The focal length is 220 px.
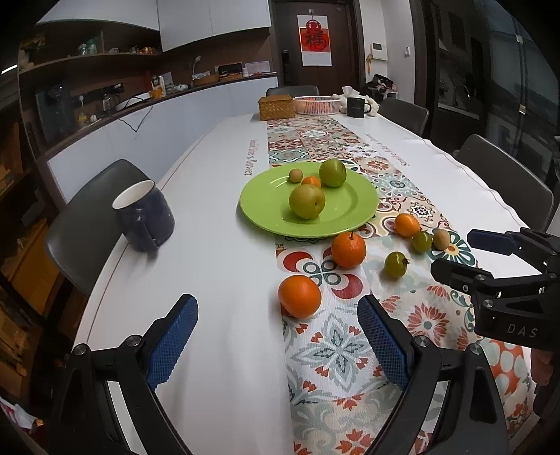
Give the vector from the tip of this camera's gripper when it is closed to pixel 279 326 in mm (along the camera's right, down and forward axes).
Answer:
(2, 52, 70)

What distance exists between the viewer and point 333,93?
2046 millimetres

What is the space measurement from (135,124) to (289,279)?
1.357m

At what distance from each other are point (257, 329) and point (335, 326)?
77mm

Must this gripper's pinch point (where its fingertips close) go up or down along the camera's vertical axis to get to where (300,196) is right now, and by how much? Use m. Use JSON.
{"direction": "up", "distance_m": 0.090}

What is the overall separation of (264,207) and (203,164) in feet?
1.054

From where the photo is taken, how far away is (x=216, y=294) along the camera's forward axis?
0.236m

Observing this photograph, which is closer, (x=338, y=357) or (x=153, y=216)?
(x=338, y=357)

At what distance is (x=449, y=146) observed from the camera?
5.321 feet

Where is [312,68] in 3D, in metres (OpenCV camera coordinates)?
(0.385, -1.903, 1.837)

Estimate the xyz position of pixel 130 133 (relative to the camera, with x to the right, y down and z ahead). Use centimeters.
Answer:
(-84.9, -60.3, 91.5)

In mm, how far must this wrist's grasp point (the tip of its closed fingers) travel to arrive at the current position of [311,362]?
92

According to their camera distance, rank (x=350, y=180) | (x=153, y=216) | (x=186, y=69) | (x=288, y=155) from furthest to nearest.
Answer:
(x=186, y=69), (x=288, y=155), (x=350, y=180), (x=153, y=216)

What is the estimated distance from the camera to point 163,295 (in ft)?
0.782

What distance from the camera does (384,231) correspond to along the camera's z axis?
28.3cm

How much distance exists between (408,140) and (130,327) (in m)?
0.893

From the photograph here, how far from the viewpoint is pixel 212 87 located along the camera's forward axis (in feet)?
5.171

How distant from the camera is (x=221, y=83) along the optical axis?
1.579 m

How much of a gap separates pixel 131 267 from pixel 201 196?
0.200 meters

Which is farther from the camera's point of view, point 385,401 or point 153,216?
point 153,216

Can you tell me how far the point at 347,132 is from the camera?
0.659m

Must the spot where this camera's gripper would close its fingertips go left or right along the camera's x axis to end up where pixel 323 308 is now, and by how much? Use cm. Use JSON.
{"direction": "right", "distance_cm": 4.7}

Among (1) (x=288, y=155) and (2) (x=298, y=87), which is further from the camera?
(2) (x=298, y=87)

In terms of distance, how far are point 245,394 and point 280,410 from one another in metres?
0.034

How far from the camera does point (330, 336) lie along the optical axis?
0.610 ft

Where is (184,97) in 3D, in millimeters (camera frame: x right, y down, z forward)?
(-878, -1317, 1571)

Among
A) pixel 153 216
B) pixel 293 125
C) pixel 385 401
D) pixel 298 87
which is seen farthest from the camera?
pixel 298 87
